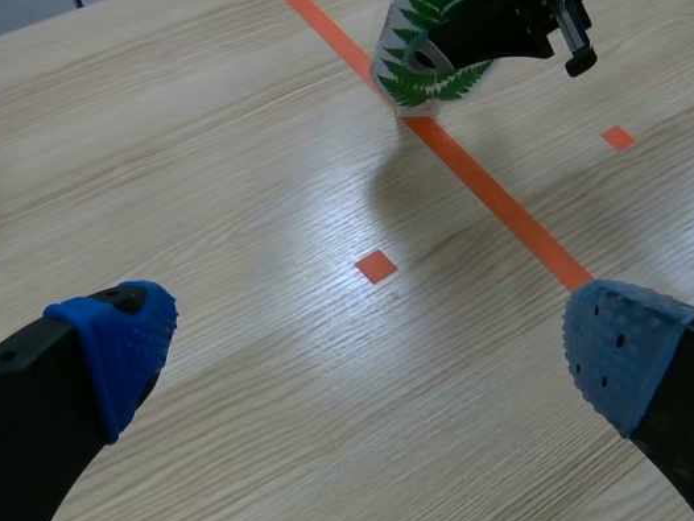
Q: Looking at this photo, what's the depth of point [292, 317]? I need it in mm.
A: 319 millimeters
Q: Camera-to-point [219, 338] range? I need it in mm.
A: 312 millimeters
Q: How far back from the lens is point [577, 230]? I need it in mm.
A: 353 millimeters
Q: What distance separates point [292, 317] from point [591, 463]? I need it in mm.
A: 185 millimeters
Q: Any idea how far point [577, 230] is from point [219, 338]? I need it in mm.
A: 245 millimeters
Q: Guess how far point [591, 463] is from the lens. I need it in mm.
A: 274 millimeters
Q: I'm checking: point [115, 122] further than 170 millimeters from the camera? Reply YES or NO.
A: YES
